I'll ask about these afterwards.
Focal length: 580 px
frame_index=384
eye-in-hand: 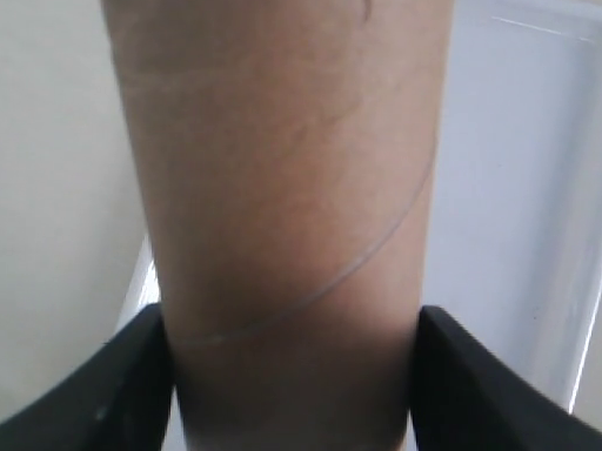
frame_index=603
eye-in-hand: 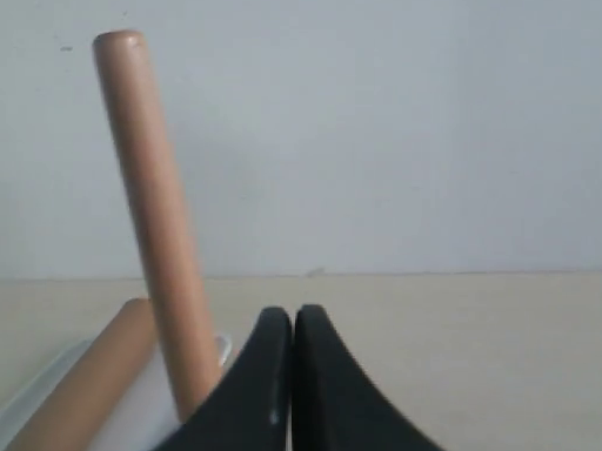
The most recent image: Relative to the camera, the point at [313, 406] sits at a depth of 3 inches.
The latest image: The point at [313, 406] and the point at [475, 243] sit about 24 inches from each other.
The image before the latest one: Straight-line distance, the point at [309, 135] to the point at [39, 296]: 10 inches.
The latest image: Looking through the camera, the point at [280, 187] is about 28 inches away.
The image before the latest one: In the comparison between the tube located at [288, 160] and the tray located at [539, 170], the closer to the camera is the tube.
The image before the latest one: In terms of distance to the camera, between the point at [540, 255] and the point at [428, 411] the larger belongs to the point at [540, 255].
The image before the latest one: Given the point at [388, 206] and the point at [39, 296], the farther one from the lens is the point at [39, 296].
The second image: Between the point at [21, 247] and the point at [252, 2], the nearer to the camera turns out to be the point at [252, 2].
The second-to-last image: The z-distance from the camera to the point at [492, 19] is 10 inches.
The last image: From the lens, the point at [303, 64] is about 25 inches away.
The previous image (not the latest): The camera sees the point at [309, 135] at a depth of 3 inches.
